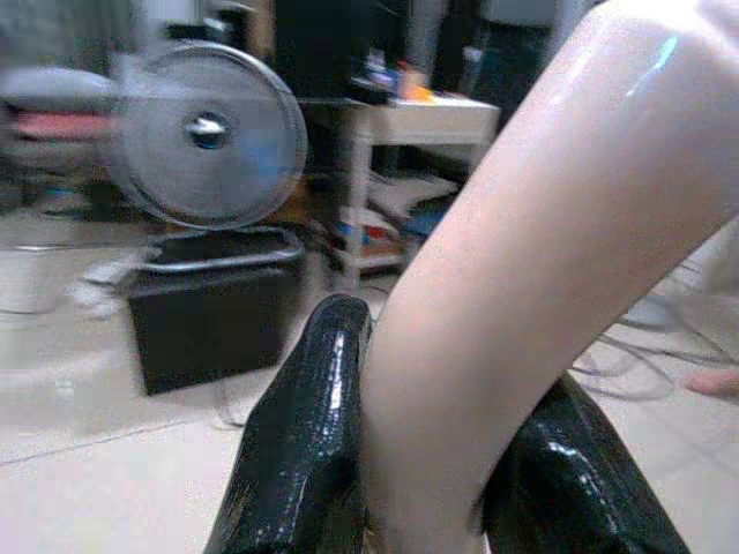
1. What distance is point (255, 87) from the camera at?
104.8 centimetres.
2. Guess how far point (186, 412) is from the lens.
103.4 centimetres.
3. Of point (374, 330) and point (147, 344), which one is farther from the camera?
Point (147, 344).
